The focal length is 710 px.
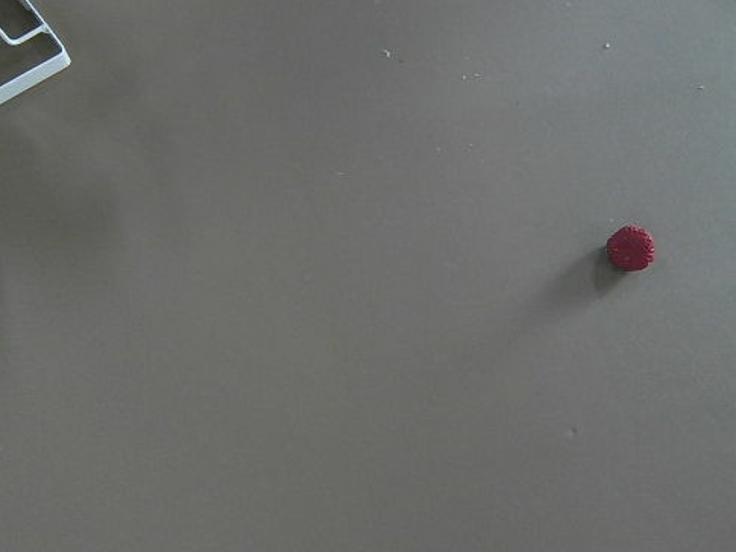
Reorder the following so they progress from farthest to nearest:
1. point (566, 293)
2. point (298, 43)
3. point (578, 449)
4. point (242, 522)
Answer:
point (298, 43) > point (566, 293) > point (578, 449) > point (242, 522)

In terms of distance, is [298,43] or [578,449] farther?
[298,43]

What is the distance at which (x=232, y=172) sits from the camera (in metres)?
0.490

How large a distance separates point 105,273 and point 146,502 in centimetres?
14.7

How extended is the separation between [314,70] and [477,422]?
277mm

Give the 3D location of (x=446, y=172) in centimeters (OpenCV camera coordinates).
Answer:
(5.7, -7.5, 50.6)

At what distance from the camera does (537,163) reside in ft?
1.691

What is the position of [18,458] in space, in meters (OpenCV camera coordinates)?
(-0.207, 0.109, 0.424)

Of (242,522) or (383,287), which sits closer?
(242,522)

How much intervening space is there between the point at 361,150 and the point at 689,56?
0.915 feet

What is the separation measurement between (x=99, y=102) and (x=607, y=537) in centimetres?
44.6

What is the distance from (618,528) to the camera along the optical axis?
444mm

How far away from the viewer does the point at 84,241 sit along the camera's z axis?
1.529 ft

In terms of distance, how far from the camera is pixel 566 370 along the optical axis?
1.544 ft

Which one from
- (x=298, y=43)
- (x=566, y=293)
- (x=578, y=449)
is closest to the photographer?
(x=578, y=449)

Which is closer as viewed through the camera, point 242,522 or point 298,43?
point 242,522

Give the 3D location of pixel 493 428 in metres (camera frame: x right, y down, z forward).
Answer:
(0.082, 0.099, 0.455)

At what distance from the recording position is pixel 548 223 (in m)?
0.502

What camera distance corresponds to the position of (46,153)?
0.482 meters

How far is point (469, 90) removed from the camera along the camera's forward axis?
528 millimetres

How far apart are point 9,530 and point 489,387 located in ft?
0.986

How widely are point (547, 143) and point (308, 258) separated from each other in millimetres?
198

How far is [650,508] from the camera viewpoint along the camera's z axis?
0.449 m
